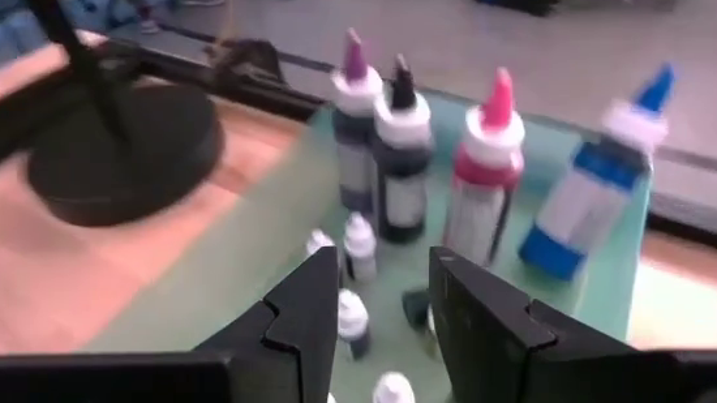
What translation vector, in cm, points from the camera to the white-capped bottle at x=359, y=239? Axes: x right, y down, z forward.
Answer: (0.6, 2.7, 23.2)
